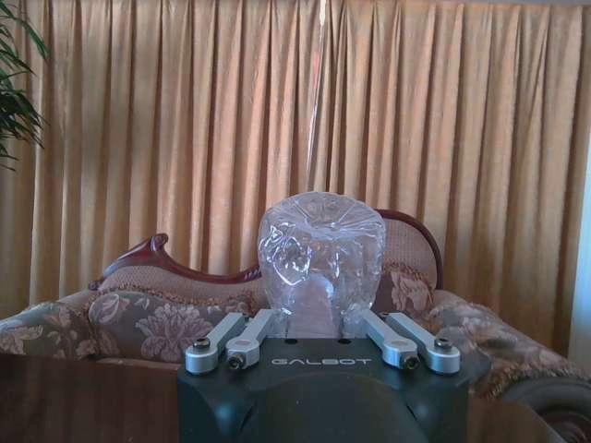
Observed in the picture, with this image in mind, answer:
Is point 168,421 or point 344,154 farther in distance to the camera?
point 344,154

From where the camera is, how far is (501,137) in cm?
220.7

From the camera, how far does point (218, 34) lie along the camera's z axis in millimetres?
2243

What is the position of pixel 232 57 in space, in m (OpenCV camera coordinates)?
(-0.368, -1.036, 2.239)

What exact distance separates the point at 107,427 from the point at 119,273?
144.6 centimetres

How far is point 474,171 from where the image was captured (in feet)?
7.287

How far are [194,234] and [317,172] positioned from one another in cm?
87.2

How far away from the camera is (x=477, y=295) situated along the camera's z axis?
7.311ft

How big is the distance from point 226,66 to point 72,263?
1.616 meters

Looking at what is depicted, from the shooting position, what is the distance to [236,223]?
90.34 inches

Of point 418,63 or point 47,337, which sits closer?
point 47,337

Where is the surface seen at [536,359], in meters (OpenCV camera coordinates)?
(0.615, 0.342, 0.900)

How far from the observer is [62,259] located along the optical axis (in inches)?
92.01

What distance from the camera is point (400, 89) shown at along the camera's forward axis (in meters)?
2.239

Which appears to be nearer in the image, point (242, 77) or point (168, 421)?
point (168, 421)

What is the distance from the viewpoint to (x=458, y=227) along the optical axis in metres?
2.245

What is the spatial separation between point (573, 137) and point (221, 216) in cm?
219.3
